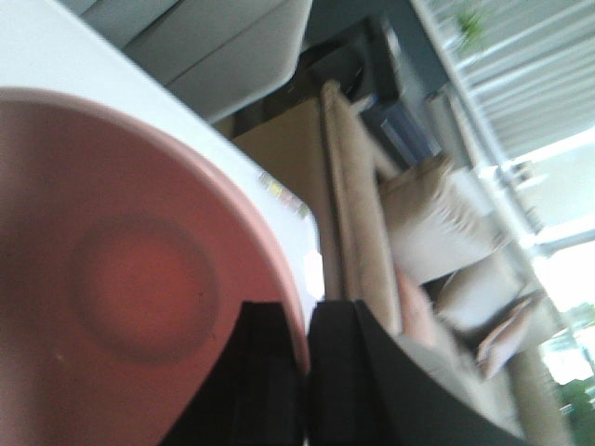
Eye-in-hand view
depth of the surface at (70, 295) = 16.0 cm
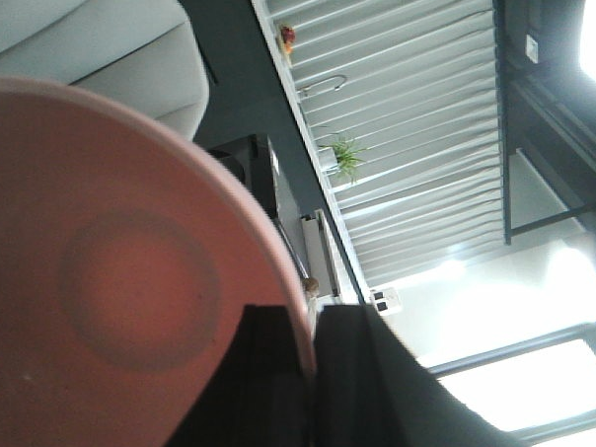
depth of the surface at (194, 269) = 15.5 cm
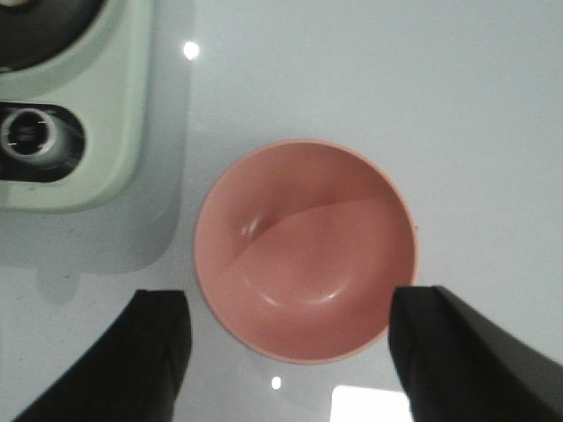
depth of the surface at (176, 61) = 35.3 cm
